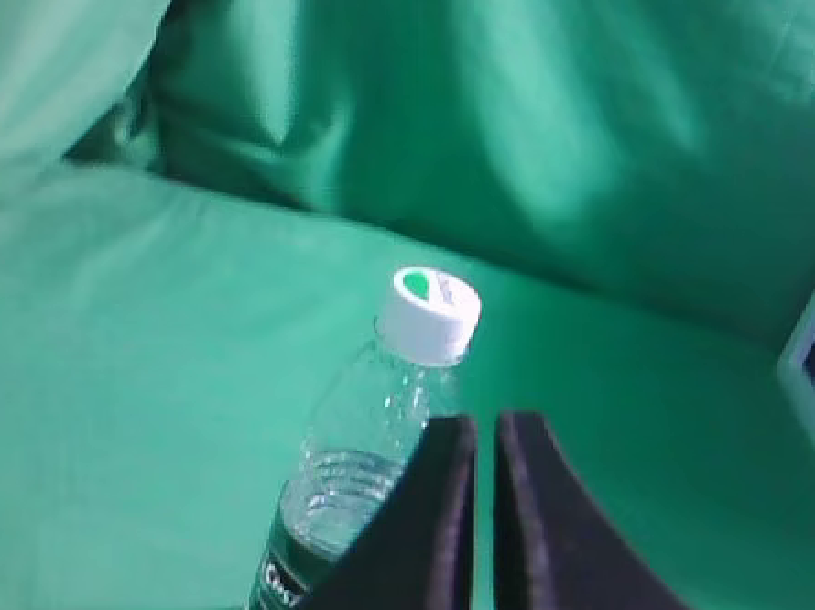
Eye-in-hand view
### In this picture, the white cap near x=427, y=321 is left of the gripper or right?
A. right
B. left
B.

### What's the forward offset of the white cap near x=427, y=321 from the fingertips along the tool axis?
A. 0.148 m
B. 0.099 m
A.

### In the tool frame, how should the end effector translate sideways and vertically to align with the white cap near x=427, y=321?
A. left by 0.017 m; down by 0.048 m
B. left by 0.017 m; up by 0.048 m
A.

